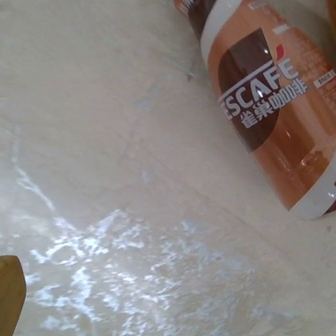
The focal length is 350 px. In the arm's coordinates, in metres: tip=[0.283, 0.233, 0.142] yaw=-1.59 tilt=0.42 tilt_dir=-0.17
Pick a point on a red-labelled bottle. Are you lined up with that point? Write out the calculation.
Red-labelled bottle: at (284, 105)
Where the gripper would land: (177, 191)
Offset right in the picture ~ 0.047 m
Offset up in the picture ~ 0.050 m
Picture right, in the arm's axes = (cos(yaw), sin(yaw)) = (cos(-1.59), sin(-1.59)) = (-0.019, -1.000)
Picture up, in the arm's axes = (-sin(yaw), cos(yaw)) = (1.000, -0.019)
Move = offset right * picture right + offset up * picture up = 0.047 * (-0.019, -1.000) + 0.050 * (1.000, -0.019) = (0.049, -0.048) m
Target = tip + move = (0.283, 0.233) + (0.049, -0.048) = (0.332, 0.185) m
Distance to move = sqrt(0.049**2 + (-0.048)**2) = 0.069 m
Lined up (within 0.02 m)? 0.069 >= 0.02, so no
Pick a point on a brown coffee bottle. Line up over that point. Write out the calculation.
Brown coffee bottle: at (279, 122)
Where the gripper would land: (177, 191)
Offset right in the picture ~ 0.045 m
Offset up in the picture ~ 0.042 m
Picture right, in the arm's axes = (cos(yaw), sin(yaw)) = (cos(-1.59), sin(-1.59)) = (-0.019, -1.000)
Picture up, in the arm's axes = (-sin(yaw), cos(yaw)) = (1.000, -0.019)
Move = offset right * picture right + offset up * picture up = 0.045 * (-0.019, -1.000) + 0.042 * (1.000, -0.019) = (0.041, -0.046) m
Target = tip + move = (0.283, 0.233) + (0.041, -0.046) = (0.324, 0.187) m
Distance to move = sqrt(0.041**2 + (-0.046)**2) = 0.062 m
Lined up before moving (within 0.02 m)? 0.062 >= 0.02, so no
